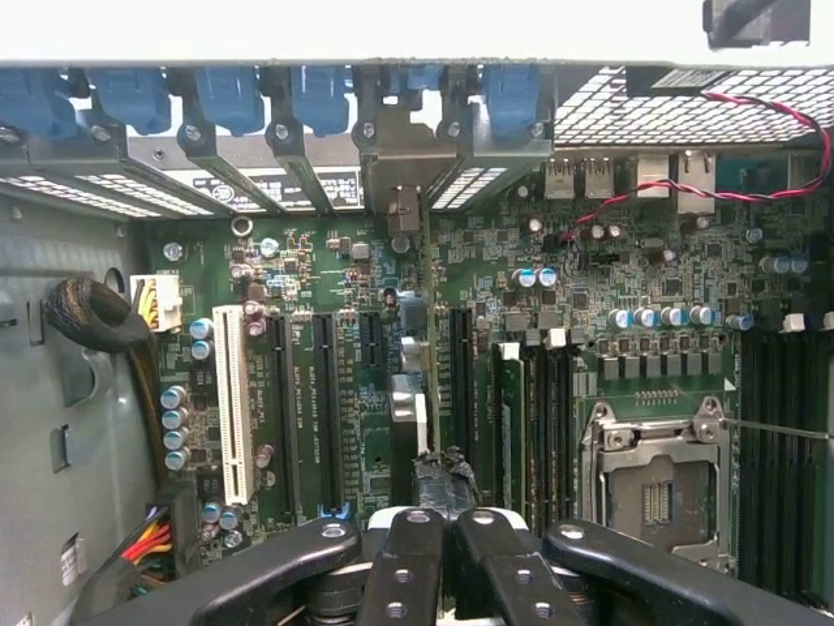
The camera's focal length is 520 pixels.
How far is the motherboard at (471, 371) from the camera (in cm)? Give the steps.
Actual span ≈ 27.5 cm
Endpoints: (161, 366), (743, 376)
Apparent span = √((743 − 161)² + (376 − 366)²) = 582 px
Distance = focal length × actual span / apparent span = 520 × 27.5 / 582 = 24.6 cm
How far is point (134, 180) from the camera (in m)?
0.142
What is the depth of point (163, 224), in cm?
22.3
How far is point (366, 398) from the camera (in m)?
0.237
